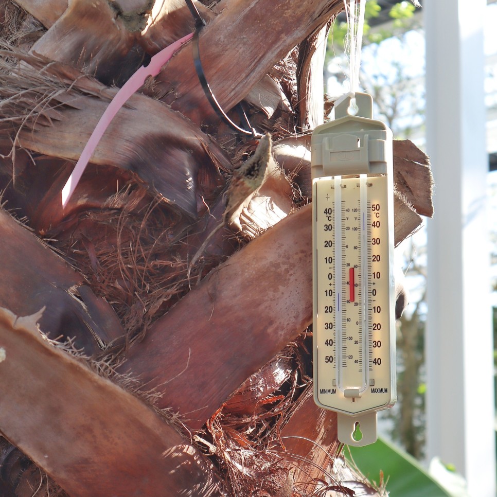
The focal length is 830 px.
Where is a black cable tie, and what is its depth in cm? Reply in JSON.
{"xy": [212, 95], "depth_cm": 55.6}
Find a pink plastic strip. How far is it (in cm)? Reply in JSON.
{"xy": [114, 110], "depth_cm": 53.2}
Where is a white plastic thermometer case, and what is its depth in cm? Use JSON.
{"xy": [352, 270], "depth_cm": 55.7}
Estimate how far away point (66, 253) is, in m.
0.548
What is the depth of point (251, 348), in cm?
52.0
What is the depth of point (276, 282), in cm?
52.9
